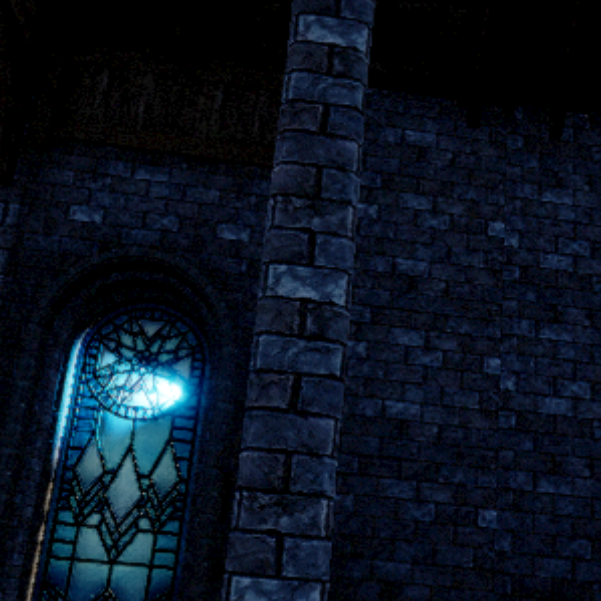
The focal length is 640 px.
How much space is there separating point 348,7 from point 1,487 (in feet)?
14.5

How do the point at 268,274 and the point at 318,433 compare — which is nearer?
the point at 318,433

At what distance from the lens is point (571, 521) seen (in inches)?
223

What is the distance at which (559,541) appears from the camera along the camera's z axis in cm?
558

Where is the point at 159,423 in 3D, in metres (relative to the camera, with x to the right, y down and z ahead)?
(-1.37, 1.23, 6.25)

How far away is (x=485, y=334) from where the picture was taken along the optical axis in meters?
6.39

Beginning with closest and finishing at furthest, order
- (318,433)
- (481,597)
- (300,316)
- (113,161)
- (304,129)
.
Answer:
(318,433)
(300,316)
(304,129)
(481,597)
(113,161)

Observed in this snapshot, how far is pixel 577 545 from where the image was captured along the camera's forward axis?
558cm

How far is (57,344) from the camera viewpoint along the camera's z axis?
6.06 meters

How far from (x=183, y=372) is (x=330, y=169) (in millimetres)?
3398

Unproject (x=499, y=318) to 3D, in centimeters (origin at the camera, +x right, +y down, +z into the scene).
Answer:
(202, 22, 647)

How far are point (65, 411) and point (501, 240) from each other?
4716 mm

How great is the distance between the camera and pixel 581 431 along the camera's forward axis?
6.03 m

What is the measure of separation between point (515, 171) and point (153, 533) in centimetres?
528

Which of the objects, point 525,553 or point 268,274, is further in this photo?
point 525,553

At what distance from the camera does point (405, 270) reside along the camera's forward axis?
662 cm

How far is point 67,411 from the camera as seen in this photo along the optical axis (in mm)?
6254

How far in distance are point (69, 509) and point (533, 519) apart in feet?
14.3

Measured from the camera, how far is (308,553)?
9.36ft

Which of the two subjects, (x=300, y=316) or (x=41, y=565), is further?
(x=41, y=565)

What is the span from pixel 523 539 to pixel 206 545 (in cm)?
290

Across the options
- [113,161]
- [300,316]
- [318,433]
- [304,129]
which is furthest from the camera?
[113,161]

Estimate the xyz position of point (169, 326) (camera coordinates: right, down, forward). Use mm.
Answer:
(-1311, 313, 6661)
